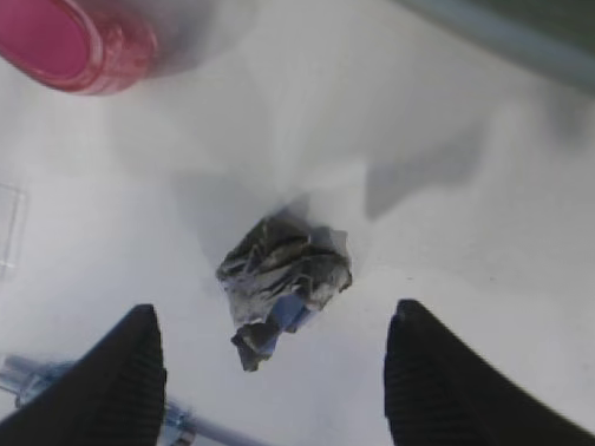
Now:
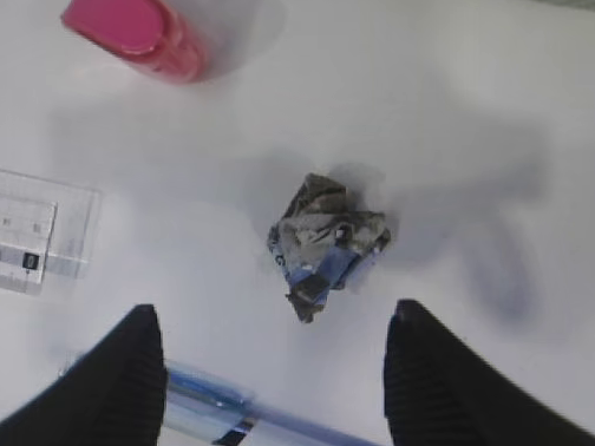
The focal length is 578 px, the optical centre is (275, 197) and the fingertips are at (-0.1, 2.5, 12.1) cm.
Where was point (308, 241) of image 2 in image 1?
[260, 300]
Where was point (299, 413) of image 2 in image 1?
[238, 429]
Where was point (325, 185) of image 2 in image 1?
[284, 232]
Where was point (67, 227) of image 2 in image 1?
out of view
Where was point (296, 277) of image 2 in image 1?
[244, 322]
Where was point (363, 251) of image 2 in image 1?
[319, 307]
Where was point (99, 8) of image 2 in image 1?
[9, 18]
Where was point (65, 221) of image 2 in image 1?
out of view
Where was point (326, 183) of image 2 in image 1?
[285, 229]
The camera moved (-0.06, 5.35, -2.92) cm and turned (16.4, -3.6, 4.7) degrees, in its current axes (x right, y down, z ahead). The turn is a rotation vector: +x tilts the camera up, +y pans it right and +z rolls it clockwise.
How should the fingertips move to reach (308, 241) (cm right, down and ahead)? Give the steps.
Match in image 1: (260, 300)
Lens distortion: small
Without the rotation = (260, 300) rotated by (-16.4, 3.6, -4.7) degrees = (314, 485)
Parallax in y = 485 - 241 = 244 px
Pixels from centre = 485 - 197 = 288 px
Depth = (focal length * move down - pixels from centre * move ahead) / parallax = (578 * 5.35 - 288 * (-2.92)) / 244 = (3092.3 - (-840.96)) / 244 = 3933.26 / 244 = 16.1 cm
Right of the camera = (x - centre x) * depth / focal length = (308 - 275) * 16.1 / 578 = 0.9 cm
Down from the camera = (y - centre y) * depth / focal length = (241 - 197) * 16.1 / 578 = 1.2 cm
From the fingertips = (right, down, depth) - fingertips = (0.9, 1.2, 16.1) - (-0.1, 2.5, 12.1) = (1.0, -1.3, 4.0) cm
Between the fingers? no
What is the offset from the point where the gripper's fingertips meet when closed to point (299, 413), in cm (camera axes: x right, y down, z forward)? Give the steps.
Match in image 1: (238, 429)
Lens distortion: small
Without the rotation = (238, 429) rotated by (-16.4, 3.6, -4.7) degrees = (301, 654)
Parallax in y = 654 - 413 = 241 px
Pixels from centre = 654 - 197 = 457 px
Depth = (focal length * move down - pixels from centre * move ahead) / parallax = (578 * 5.35 - 457 * (-2.92)) / 241 = (3092.3 - (-1334.44)) / 241 = 4426.74 / 241 = 18.4 cm
Right of the camera = (x - centre x) * depth / focal length = (299 - 275) * 18.4 / 578 = 0.8 cm
Down from the camera = (y - centre y) * depth / focal length = (413 - 197) * 18.4 / 578 = 6.9 cm
From the fingertips = (right, down, depth) - fingertips = (0.8, 6.9, 18.4) - (-0.1, 2.5, 12.1) = (0.9, 4.4, 6.3) cm
Between the fingers? no
